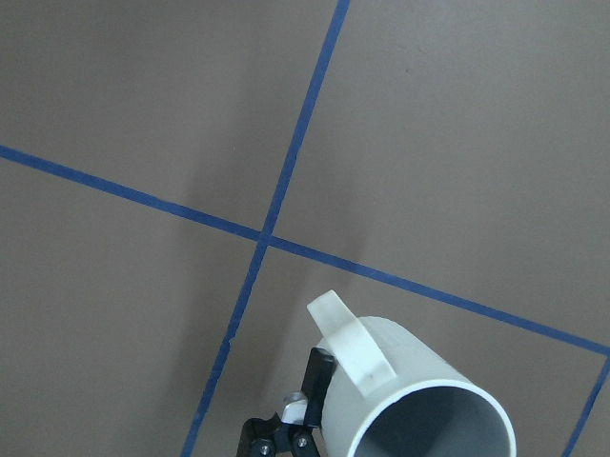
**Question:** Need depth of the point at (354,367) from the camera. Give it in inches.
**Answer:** Roughly 7.8 inches

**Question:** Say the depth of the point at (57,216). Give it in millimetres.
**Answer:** Roughly 379 millimetres

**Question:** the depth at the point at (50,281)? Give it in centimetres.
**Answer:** Roughly 38.7 centimetres

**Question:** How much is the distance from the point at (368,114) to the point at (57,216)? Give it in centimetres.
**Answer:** Roughly 28.4 centimetres

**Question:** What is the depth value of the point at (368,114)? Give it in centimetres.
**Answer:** Roughly 39.8 centimetres

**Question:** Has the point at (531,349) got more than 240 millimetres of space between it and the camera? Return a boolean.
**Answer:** True

